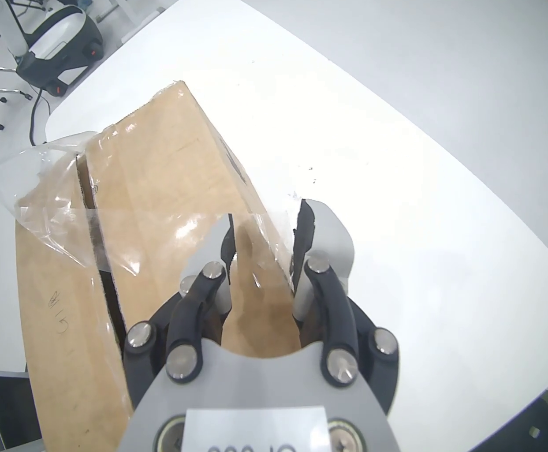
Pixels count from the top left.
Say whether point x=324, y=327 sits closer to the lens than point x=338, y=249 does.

yes

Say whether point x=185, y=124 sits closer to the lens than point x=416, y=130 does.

yes

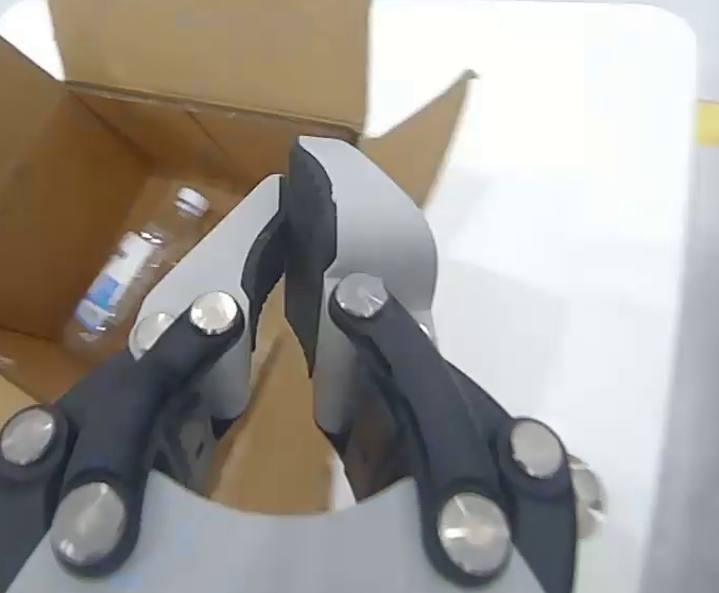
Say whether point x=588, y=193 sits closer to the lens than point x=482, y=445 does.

no

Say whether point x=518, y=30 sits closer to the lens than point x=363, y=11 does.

no

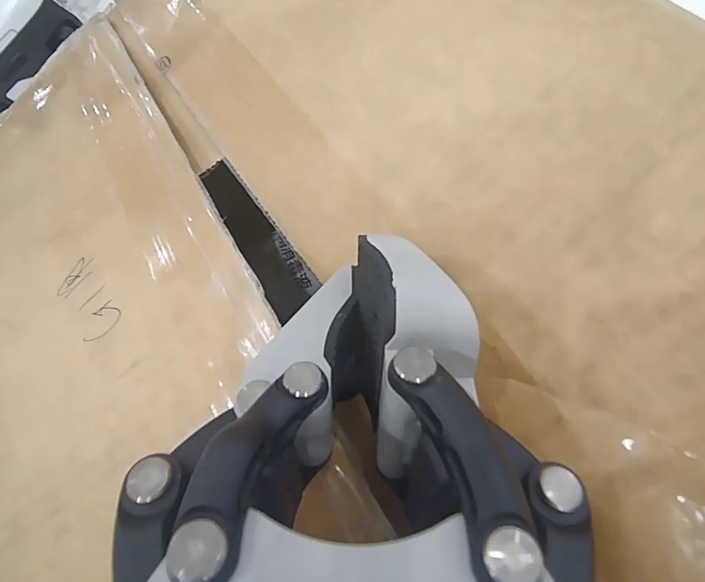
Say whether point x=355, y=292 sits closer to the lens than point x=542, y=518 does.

no

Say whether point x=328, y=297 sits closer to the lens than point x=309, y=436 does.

no

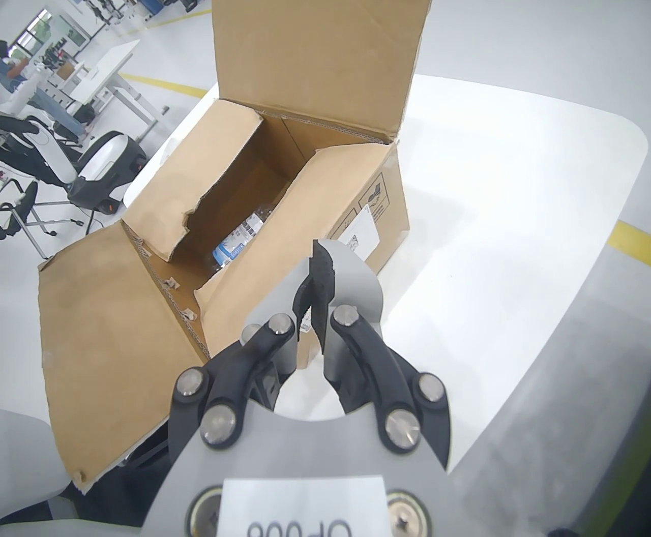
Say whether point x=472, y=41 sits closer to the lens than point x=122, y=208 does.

yes

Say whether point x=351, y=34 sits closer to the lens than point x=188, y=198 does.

yes

